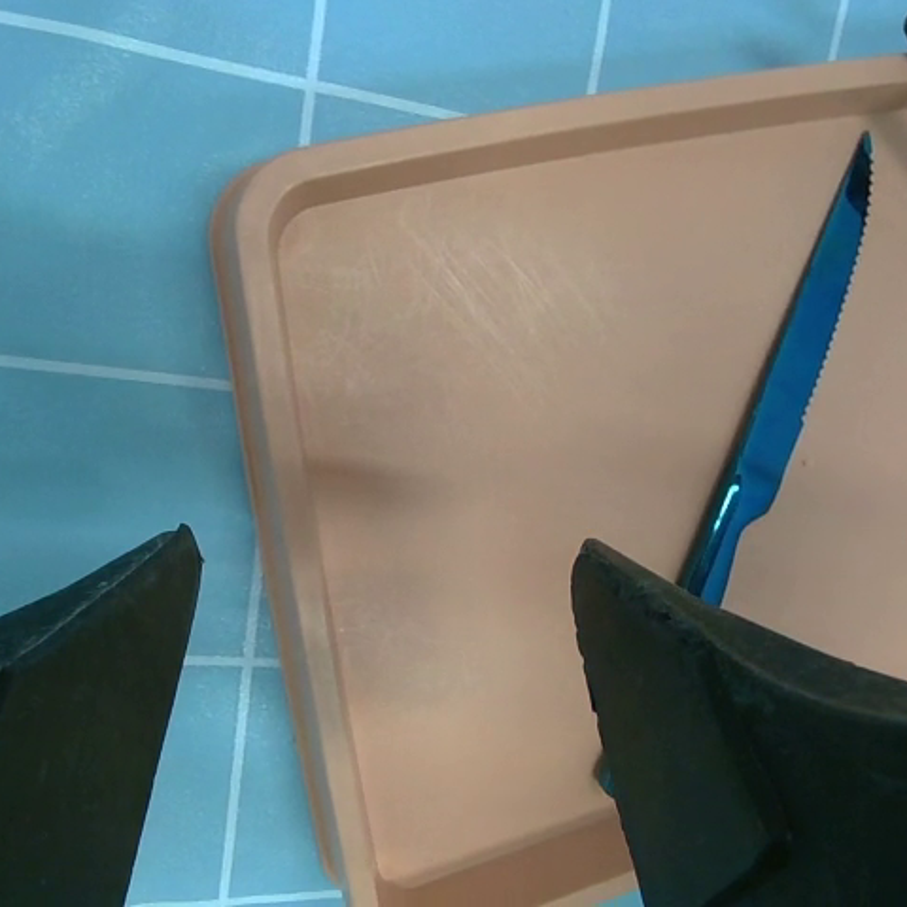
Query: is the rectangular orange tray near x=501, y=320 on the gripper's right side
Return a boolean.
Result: true
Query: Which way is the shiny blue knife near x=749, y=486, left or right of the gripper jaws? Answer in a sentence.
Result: It's right for the shiny blue knife.
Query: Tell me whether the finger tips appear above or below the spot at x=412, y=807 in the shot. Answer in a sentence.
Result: In the shot, the finger tips are above the spot at x=412, y=807.
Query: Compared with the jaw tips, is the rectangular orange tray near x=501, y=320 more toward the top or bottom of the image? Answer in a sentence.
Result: The rectangular orange tray near x=501, y=320 is closer to the top edge than the jaw tips.
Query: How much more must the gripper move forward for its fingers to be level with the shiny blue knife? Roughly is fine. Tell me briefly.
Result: Close to 6 centimetres.
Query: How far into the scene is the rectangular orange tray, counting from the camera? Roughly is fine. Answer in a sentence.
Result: The camera is 21 centimetres from the rectangular orange tray.
